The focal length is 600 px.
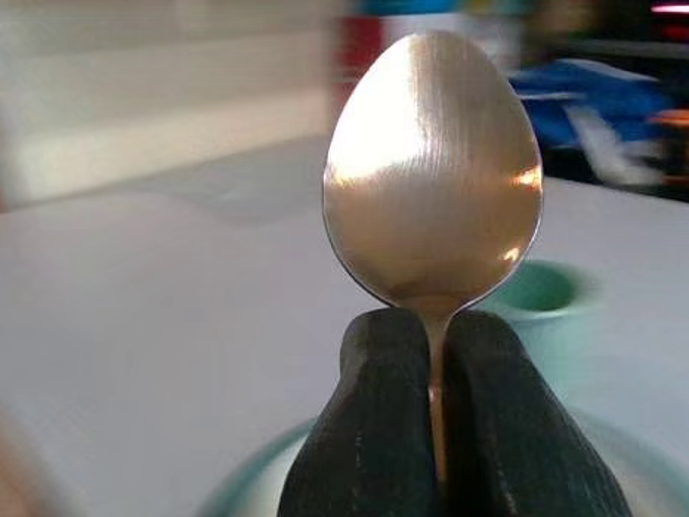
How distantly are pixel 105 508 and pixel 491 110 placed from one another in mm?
287

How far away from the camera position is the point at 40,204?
828 millimetres

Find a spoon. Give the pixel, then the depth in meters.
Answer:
(435, 172), 0.119 meters

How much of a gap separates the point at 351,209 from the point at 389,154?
0.044 ft

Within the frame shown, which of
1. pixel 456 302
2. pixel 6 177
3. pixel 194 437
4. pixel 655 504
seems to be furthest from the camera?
pixel 6 177

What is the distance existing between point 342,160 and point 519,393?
0.067 m

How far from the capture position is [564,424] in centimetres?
6.7

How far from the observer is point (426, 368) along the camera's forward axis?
0.083 metres

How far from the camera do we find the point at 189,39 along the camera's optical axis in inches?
35.38

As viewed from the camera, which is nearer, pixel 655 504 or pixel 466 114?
pixel 466 114

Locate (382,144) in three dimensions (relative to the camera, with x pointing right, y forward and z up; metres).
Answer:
(0.008, 0.121, 0.023)

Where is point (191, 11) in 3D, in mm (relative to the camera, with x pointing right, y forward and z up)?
(-218, 889, 354)

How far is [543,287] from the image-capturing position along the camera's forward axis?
373 mm

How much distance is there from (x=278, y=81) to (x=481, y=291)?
95.1 centimetres

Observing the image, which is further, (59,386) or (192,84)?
(192,84)

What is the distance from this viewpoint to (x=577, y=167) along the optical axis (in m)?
0.852

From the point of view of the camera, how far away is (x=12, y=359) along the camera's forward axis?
456mm

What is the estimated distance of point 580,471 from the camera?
62 millimetres
